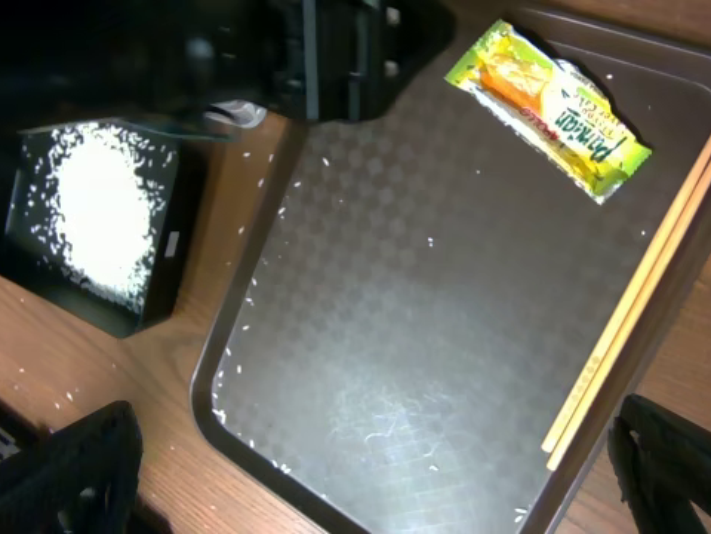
1. Which sideways direction, as seen in the image, moves the gripper away from the green-yellow wrapper at pixel <528, 86>?
left
2. If the robot picked up the stick at pixel <649, 258>, would it need to carry it left or right to reach the green-yellow wrapper at pixel <528, 86>?
left
3. Given the location of the brown serving tray at pixel <436, 269>, what camera-frame translation (left/right, up/down, forward/back) would bring the green-yellow wrapper at pixel <528, 86> to it? Use cm. Roughly is fine.
6 centimeters left / 12 centimeters down / 4 centimeters forward
4. Picture-wise, does getting the green-yellow wrapper at pixel <528, 86> to the stick at pixel <649, 258> require moving it down or up?
down
